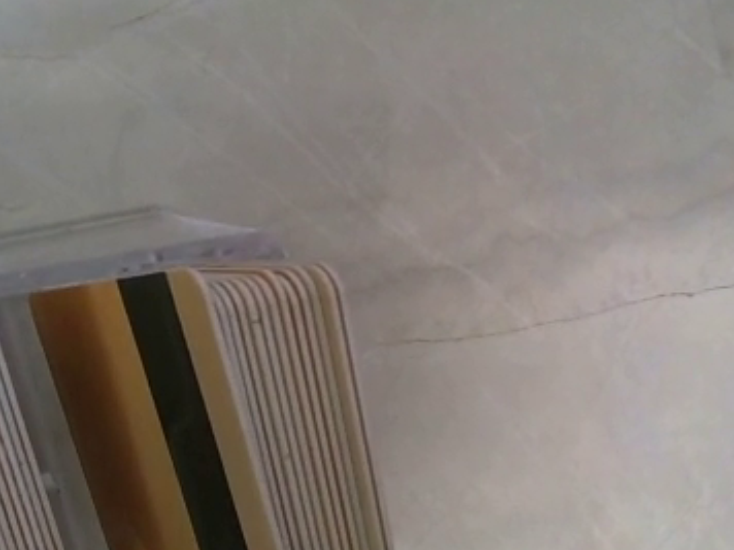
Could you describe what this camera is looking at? A stack of thin, round-cornered, card-like pieces stands in the lower left, with a clear plastic piece beside it. The face in view has gold-brown and dark stripes. Behind it is a pale, marble-like surface with thin cracks or veins running across it.
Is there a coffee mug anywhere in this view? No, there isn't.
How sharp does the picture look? It looks rather soft and slightly grainy, without much crisp detail.
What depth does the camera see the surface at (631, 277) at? about 6.1 inches
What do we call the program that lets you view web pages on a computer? A web browser.
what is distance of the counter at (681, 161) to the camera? about 6.0 inches
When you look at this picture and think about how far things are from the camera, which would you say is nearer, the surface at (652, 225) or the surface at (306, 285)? the surface at (306, 285)
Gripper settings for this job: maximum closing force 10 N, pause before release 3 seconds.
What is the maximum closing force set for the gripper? The maximum closing force is set to 10 N.
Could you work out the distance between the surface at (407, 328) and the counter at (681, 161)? about 2.4 inches
